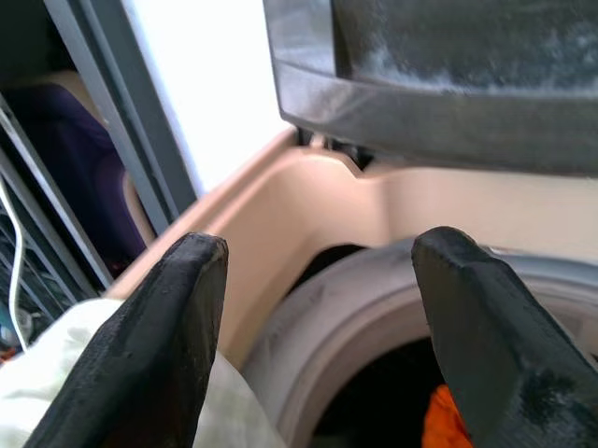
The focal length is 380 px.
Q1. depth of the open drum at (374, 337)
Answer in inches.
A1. roughly 13.3 in

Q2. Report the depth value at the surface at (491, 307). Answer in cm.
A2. roughly 6.5 cm

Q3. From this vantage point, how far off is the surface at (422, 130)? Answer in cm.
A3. roughly 26.6 cm

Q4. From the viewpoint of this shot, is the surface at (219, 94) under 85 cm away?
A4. yes

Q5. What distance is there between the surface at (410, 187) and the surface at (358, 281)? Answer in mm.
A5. roughly 105 mm

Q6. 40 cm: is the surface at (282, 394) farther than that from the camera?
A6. no

